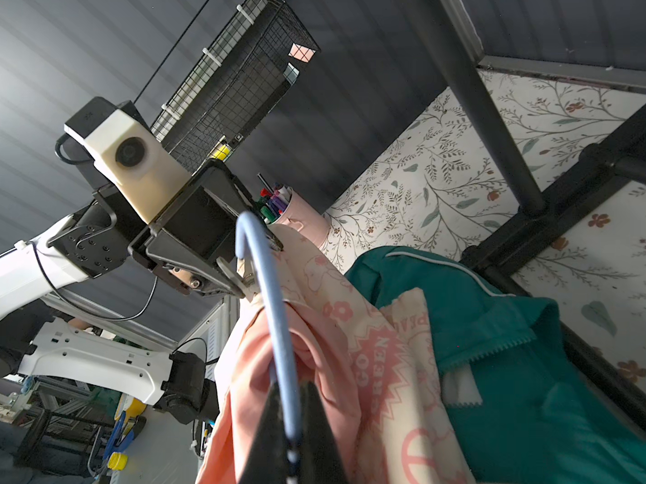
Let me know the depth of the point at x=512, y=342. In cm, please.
About 23.1cm.

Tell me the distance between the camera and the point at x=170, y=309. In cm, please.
About 82.3cm.

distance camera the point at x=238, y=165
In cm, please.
About 65.9cm.

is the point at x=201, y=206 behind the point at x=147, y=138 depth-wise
Yes.

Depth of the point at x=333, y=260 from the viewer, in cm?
About 60.5cm.

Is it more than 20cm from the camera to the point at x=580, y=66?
Yes.

